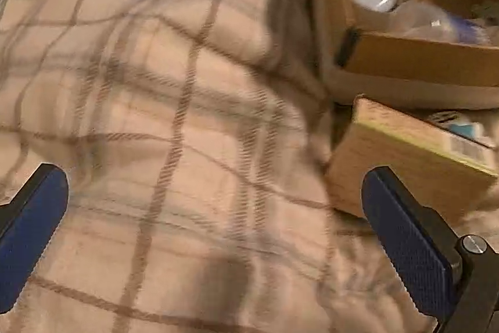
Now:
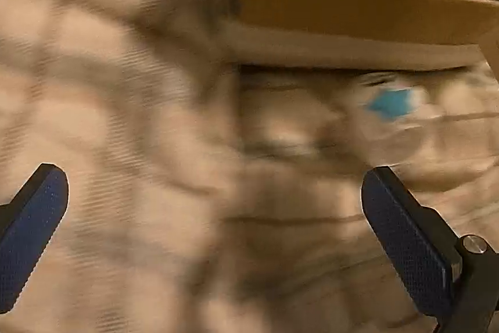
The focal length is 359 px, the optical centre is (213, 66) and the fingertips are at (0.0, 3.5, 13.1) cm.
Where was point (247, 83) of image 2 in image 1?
[345, 118]
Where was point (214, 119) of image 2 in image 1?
[322, 147]
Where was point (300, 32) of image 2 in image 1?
[391, 78]
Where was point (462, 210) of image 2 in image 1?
out of view
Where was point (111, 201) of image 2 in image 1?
[250, 212]
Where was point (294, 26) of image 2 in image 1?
[388, 73]
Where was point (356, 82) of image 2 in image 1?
[429, 119]
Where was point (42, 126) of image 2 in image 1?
[192, 149]
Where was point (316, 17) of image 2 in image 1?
[405, 66]
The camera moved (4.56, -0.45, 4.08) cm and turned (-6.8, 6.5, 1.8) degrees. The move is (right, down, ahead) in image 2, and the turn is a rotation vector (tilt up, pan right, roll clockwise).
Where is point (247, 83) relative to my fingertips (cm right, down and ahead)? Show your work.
Match in image 1: (345, 118)
Lens distortion: too large to triangulate
Depth by eye ≈ 22.8 cm
Right of the camera = (x - centre x) · depth / focal length = (247 - 213) · 22.8 / 359 = 2.2 cm
Down from the camera = (y - centre y) · depth / focal length = (83 - 66) · 22.8 / 359 = 1.1 cm
From the fingertips = (right, down, depth) - fingertips = (2.2, 1.1, 22.8) - (0.0, 3.5, 13.1) = (2.2, -2.4, 9.7) cm
Would closing now pinch that exact spot? no
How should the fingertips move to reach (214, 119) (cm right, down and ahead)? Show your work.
Match in image 1: (322, 147)
Lens distortion: too large to triangulate
Depth by eye ≈ 20.9 cm
Right of the camera = (x - centre x) · depth / focal length = (214 - 213) · 20.9 / 359 = 0.1 cm
Down from the camera = (y - centre y) · depth / focal length = (119 - 66) · 20.9 / 359 = 3.1 cm
From the fingertips = (right, down, depth) - fingertips = (0.1, 3.1, 20.9) - (0.0, 3.5, 13.1) = (0.1, -0.4, 7.8) cm
Would closing now pinch that exact spot? no
